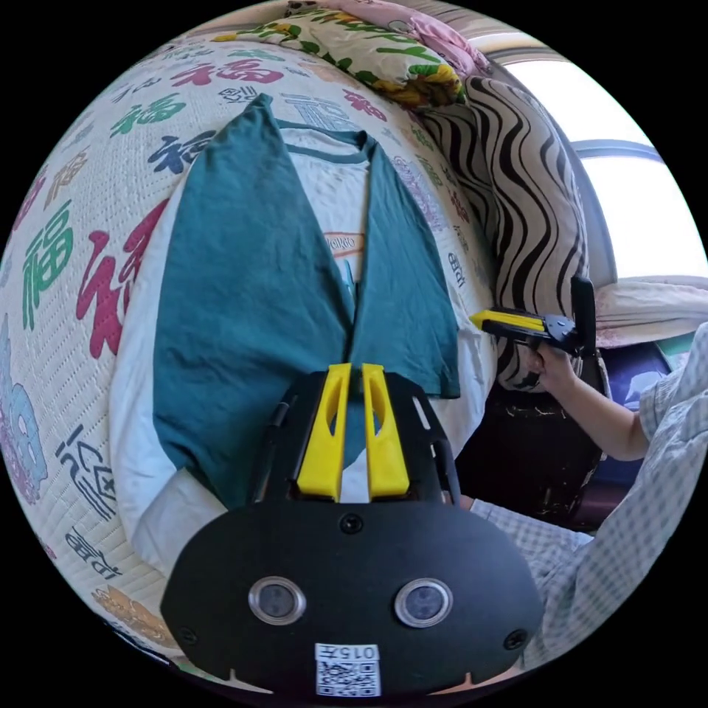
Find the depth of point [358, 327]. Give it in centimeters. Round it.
18 cm
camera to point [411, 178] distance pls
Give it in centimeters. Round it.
28 cm
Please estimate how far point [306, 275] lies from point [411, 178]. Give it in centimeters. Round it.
31 cm
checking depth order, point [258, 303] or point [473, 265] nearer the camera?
point [258, 303]
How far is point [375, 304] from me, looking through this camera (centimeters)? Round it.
20 cm
